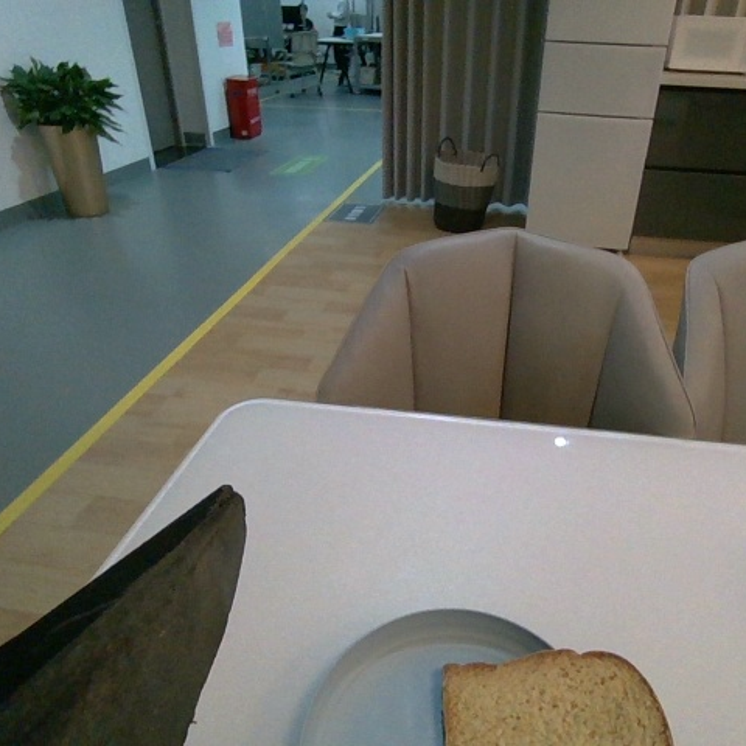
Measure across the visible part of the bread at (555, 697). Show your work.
Actual size ~ 14.4 cm
Edge pixels: (442, 697), (656, 697)
Apparent size = 656 - 442 = 214 px
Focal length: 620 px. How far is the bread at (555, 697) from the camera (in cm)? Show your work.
Distance = focal length * actual size / apparent size = 620 * 14.4 / 214 = 41.7 cm
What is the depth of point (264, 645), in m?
0.487
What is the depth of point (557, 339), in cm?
83.1
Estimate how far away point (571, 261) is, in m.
0.813
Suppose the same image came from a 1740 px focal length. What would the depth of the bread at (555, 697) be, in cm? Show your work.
Distance = focal length * actual size / apparent size = 1740 * 14.4 / 214 = 117.1 cm
